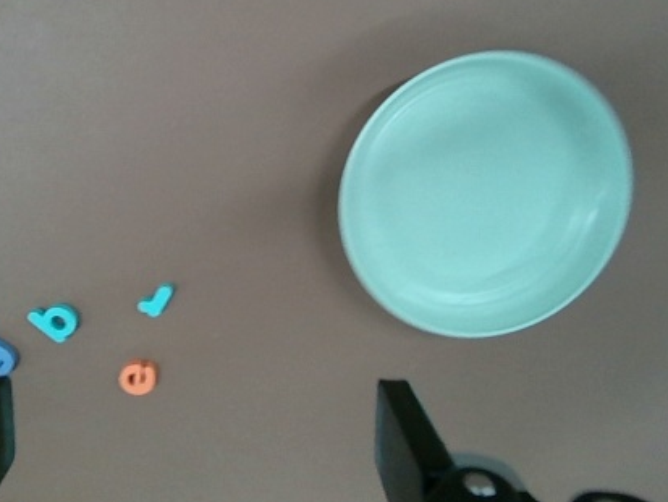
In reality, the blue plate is 199mm wide.
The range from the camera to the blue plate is 441mm.
